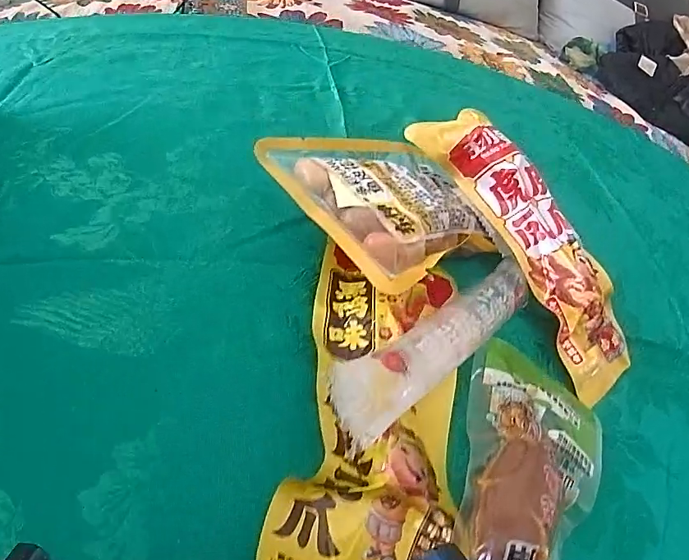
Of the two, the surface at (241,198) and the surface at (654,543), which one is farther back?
surface at (241,198)
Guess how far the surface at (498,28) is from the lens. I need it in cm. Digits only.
113.8
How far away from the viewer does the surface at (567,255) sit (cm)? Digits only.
23.2
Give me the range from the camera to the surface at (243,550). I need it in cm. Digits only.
13.1
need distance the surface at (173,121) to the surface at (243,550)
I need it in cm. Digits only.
24.7
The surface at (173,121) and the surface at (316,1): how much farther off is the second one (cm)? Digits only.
56.8
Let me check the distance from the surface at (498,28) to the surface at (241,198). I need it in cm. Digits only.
117.7
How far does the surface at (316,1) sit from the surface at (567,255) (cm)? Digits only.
81.8
